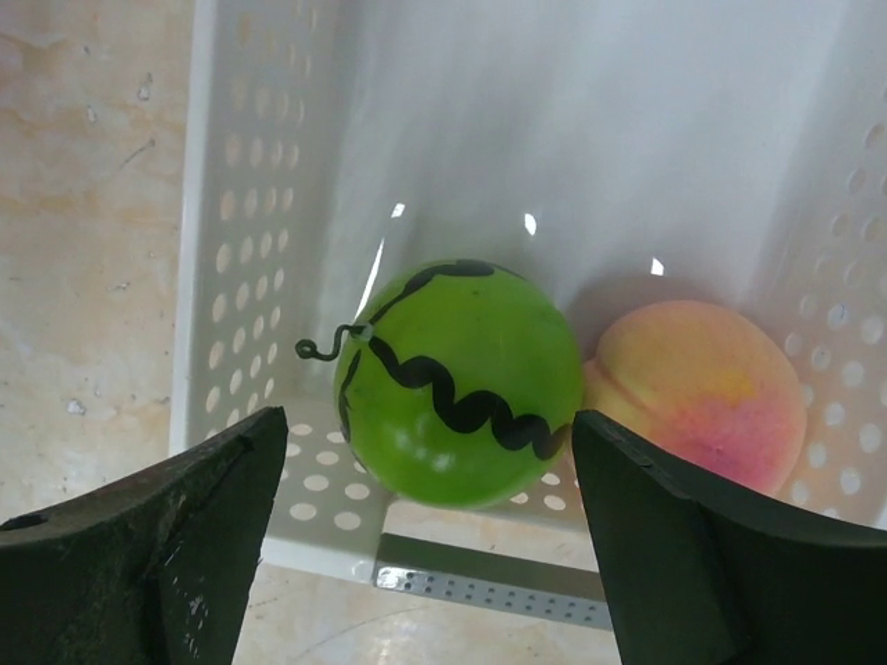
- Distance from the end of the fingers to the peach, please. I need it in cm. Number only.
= 8.1
